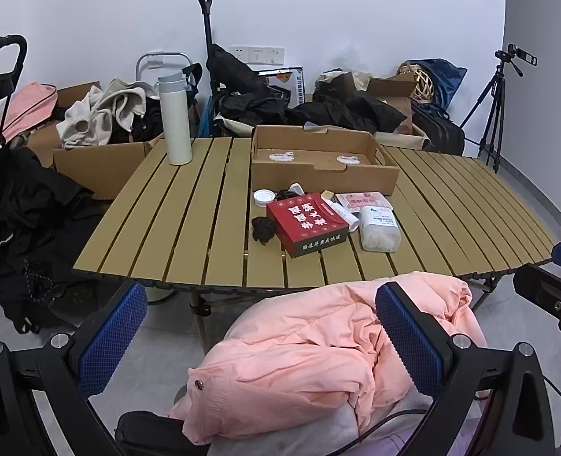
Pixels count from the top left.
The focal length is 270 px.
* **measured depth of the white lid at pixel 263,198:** 50.2 cm.
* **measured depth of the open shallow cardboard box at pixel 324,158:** 67.1 cm.
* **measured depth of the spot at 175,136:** 56.3 cm.
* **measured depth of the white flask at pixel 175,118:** 53.7 cm.
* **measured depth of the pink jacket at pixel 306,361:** 26.9 cm.
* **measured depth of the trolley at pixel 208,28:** 76.5 cm.
